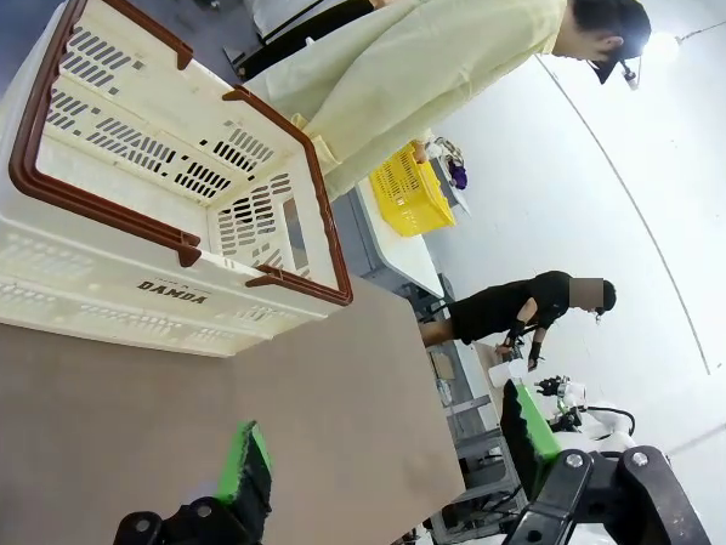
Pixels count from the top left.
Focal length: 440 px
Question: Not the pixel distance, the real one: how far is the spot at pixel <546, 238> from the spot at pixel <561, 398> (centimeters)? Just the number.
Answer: 209.0

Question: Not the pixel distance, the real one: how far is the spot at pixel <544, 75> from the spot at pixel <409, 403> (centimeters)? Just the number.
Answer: 453.4

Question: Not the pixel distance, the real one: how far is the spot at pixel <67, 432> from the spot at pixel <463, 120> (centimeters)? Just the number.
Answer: 497.6

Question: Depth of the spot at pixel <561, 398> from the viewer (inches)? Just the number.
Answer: 91.3

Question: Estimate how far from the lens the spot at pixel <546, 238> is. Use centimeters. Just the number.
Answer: 400.8

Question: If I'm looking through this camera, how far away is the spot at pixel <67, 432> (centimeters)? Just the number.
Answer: 32.5

